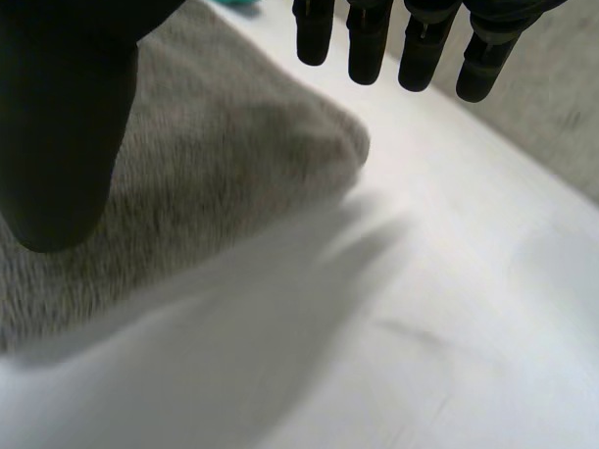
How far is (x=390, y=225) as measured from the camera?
25.0 centimetres

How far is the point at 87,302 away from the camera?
0.133m

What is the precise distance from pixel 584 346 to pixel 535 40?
1.527ft

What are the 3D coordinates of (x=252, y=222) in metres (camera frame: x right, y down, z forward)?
(-0.024, -0.001, 0.193)

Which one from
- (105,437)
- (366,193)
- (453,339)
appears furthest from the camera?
(366,193)

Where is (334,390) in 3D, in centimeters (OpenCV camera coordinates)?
(1.4, 6.4, 14.9)

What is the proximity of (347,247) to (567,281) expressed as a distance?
0.685 ft

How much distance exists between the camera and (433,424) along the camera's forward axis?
0.517 ft

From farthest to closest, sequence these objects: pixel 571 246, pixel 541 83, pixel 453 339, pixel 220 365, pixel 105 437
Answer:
1. pixel 541 83
2. pixel 571 246
3. pixel 453 339
4. pixel 220 365
5. pixel 105 437

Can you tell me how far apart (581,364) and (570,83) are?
451mm

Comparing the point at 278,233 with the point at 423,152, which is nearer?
the point at 278,233

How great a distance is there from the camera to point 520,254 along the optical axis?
0.305 metres

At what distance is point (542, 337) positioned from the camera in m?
0.235

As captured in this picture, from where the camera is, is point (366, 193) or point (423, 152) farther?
point (423, 152)

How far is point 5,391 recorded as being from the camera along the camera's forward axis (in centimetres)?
10.7

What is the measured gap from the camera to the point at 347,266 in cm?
20.5

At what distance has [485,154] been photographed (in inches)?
18.67

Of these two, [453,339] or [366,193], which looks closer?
[453,339]

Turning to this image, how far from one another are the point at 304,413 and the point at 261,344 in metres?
0.029

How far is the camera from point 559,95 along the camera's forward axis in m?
0.537

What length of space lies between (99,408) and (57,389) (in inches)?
0.53

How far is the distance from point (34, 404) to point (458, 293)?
8.18 inches

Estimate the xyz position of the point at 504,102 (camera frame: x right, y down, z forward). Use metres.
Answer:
(0.310, -0.185, 0.581)
